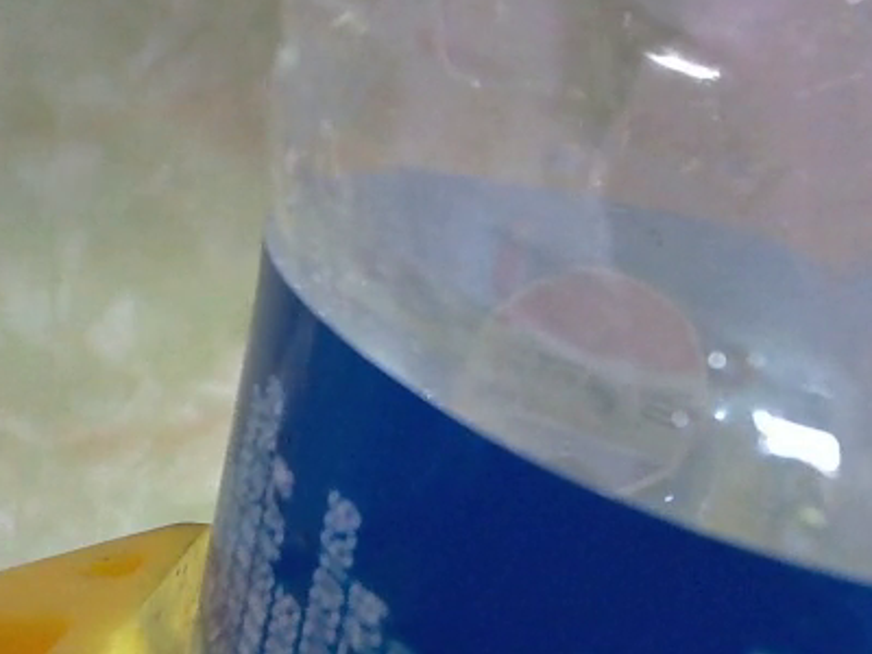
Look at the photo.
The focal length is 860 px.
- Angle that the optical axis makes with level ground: 73°
